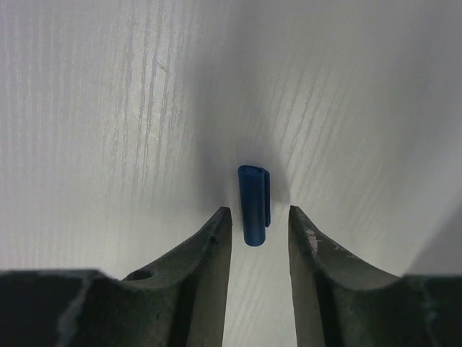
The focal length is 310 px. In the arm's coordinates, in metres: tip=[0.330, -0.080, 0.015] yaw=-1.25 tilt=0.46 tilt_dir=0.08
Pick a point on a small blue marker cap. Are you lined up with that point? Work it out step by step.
Small blue marker cap: at (253, 175)
Where the gripper would land: (259, 213)
Error right in the image ≈ -0.003 m
Error up in the image ≈ 0.021 m
Image right, in the arm's axes = (cos(yaw), sin(yaw)) = (cos(-1.25), sin(-1.25)) = (0.315, -0.949)
Image up, in the arm's axes = (-sin(yaw), cos(yaw)) = (0.949, 0.315)
Move = error right × image right + error up × image up = -0.003 × (0.315, -0.949) + 0.021 × (0.949, 0.315) = (0.019, 0.009) m
Goal = tip + move = (0.330, -0.080) + (0.019, 0.009) = (0.349, -0.071) m
Length of the move = √(0.019² + 0.009²) = 0.021 m
Lined up (within 0.02 m)? 0.021 ≥ 0.02, so no
